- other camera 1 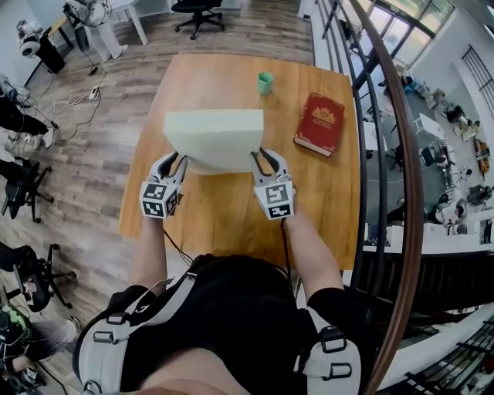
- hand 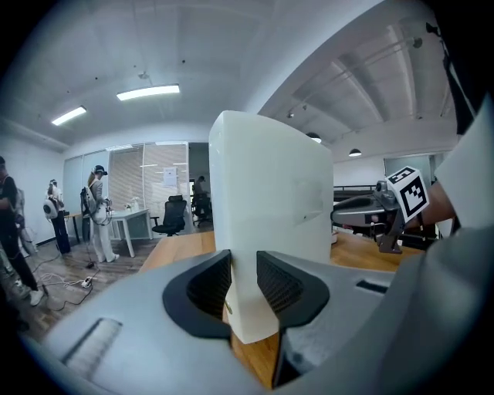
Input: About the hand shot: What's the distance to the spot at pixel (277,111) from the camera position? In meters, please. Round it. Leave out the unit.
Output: 3.1
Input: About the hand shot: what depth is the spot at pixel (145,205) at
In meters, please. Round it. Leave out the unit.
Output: 2.2
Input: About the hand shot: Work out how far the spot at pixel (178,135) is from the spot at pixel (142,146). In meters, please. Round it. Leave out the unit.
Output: 0.9
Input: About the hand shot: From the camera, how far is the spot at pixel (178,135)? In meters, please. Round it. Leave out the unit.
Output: 2.5
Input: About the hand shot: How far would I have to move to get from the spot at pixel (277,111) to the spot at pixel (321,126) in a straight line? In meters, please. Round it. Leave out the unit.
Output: 2.1
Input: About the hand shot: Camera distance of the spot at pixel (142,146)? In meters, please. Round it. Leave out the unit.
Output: 2.1
